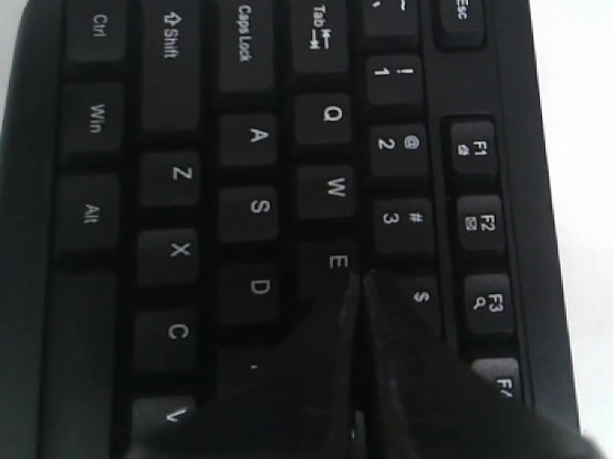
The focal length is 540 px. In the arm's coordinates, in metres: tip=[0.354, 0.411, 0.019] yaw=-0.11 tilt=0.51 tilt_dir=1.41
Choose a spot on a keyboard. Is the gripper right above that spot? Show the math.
Keyboard: at (225, 145)
Spot straight below the gripper: (357, 335)
Gap right in the picture ≈ -0.034 m
Gap up in the picture ≈ 0.047 m
Picture right, in the arm's axes = (cos(yaw), sin(yaw)) = (cos(-0.11), sin(-0.11)) = (0.994, -0.110)
Picture up, in the arm's axes = (-sin(yaw), cos(yaw)) = (0.110, 0.994)
Move = gap right · picture right + gap up · picture up = -0.034 · (0.994, -0.110) + 0.047 · (0.110, 0.994) = (-0.029, 0.050) m
Goal = tip + move = (0.354, 0.411) + (-0.029, 0.050) = (0.325, 0.461) m
Length of the move = √((-0.029)² + 0.050²) = 0.058 m
Lined up (within 0.02 m)? 0.058 ≥ 0.02, so no
